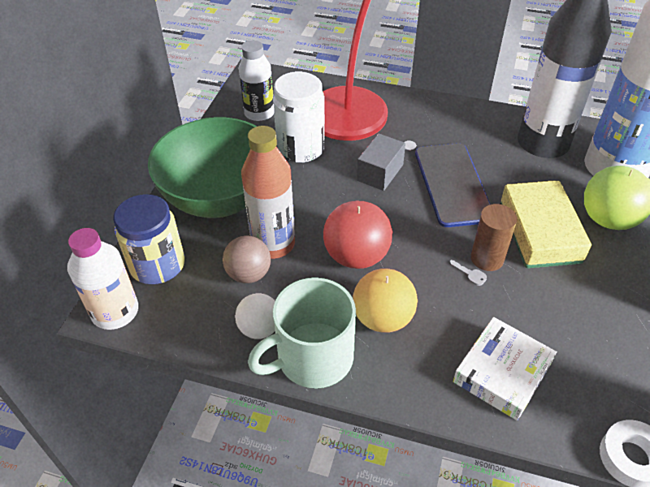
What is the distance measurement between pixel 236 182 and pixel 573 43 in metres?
0.47

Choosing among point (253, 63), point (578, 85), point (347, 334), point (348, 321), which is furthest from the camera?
point (253, 63)

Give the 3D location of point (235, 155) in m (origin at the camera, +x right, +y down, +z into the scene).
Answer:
(-0.126, -0.123, 0.910)

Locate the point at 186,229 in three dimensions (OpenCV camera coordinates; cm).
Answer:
(-18.1, -1.9, 84.8)

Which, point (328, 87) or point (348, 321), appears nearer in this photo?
point (348, 321)

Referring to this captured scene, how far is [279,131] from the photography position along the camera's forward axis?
89.8 cm

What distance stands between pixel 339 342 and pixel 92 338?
0.29m

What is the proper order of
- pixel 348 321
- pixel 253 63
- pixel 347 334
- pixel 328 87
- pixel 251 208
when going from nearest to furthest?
pixel 347 334 → pixel 348 321 → pixel 251 208 → pixel 253 63 → pixel 328 87

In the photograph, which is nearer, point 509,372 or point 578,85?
point 509,372

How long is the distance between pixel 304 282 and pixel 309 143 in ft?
0.93

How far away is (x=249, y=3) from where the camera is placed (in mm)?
2763

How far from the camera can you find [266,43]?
256.1cm

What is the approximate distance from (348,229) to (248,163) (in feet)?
0.45

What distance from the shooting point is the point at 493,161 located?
92.9cm

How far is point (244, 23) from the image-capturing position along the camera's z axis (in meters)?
2.66

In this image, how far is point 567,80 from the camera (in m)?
0.84

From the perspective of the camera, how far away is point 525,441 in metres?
0.66

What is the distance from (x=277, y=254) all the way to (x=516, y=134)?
41.8 cm

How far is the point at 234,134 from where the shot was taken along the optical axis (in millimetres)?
900

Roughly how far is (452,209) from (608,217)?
7.49 inches

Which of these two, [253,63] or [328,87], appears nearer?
[253,63]

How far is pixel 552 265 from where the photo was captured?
801mm

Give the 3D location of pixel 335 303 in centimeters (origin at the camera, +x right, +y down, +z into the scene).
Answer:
(1.1, 6.6, 70.5)
